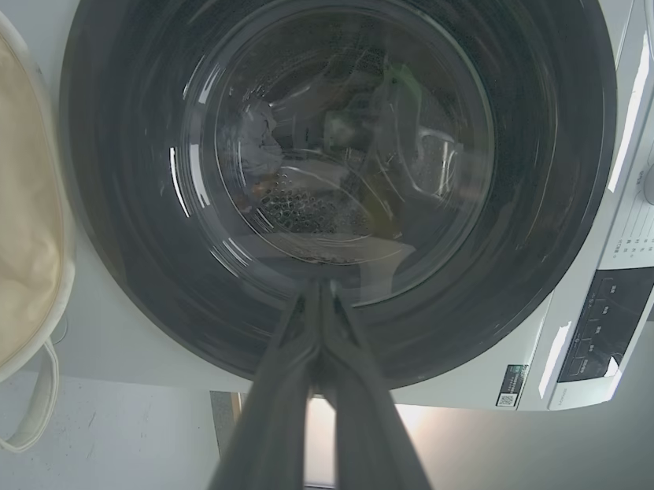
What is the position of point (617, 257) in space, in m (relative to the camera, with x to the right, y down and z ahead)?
(0.258, 0.011, 0.336)

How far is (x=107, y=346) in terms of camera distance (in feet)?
1.22

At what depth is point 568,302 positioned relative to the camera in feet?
1.20

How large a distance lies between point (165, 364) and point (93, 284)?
10.1 centimetres

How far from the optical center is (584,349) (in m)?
0.39

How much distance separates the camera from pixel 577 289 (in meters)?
0.36

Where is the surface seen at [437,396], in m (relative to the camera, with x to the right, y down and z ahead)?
(0.125, 0.171, 0.432)

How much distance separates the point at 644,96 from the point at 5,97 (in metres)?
0.48

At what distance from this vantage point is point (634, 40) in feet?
0.84

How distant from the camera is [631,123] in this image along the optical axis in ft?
0.92

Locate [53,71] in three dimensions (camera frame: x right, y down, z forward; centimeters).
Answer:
(-21.7, -13.8, 29.9)

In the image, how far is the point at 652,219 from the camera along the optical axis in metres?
0.32

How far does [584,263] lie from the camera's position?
13.48 inches

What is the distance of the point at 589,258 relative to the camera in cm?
33.9
